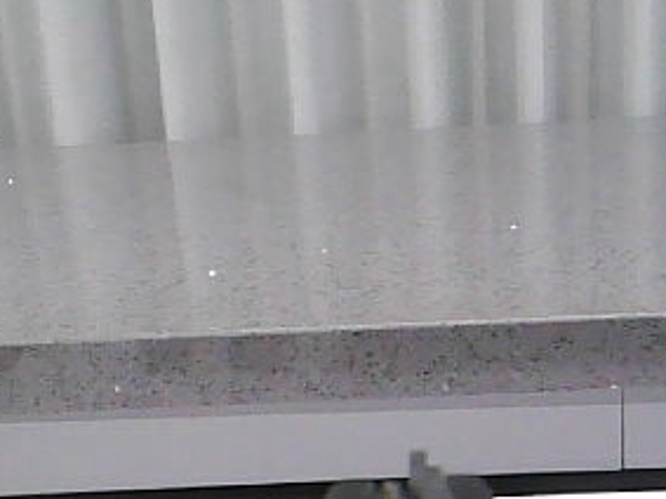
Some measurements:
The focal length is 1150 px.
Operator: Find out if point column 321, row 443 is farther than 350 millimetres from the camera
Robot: Yes.
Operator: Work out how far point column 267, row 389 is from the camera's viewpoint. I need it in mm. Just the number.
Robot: 589
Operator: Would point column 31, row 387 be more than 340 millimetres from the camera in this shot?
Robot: Yes.
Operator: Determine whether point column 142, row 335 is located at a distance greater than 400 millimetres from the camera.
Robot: Yes.
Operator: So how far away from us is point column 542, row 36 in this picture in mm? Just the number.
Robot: 1006
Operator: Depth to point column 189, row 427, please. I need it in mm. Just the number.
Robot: 602
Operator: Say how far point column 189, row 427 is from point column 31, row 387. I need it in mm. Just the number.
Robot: 82
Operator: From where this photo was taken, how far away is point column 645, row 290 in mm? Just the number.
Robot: 590
